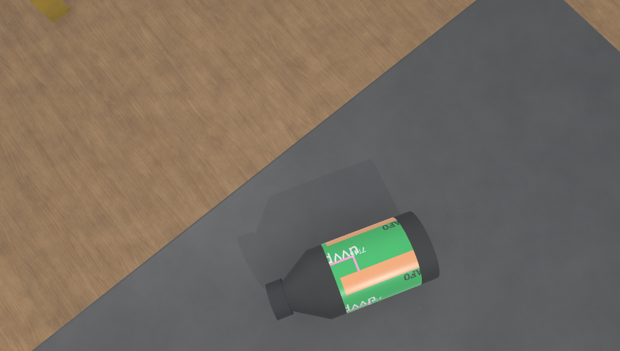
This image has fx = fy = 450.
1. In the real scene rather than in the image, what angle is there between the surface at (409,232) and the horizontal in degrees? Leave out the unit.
24
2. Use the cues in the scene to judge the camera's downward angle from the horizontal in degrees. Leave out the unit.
77
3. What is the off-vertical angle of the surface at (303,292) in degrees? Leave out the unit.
58
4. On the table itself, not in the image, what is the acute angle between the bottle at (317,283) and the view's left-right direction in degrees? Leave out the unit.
20
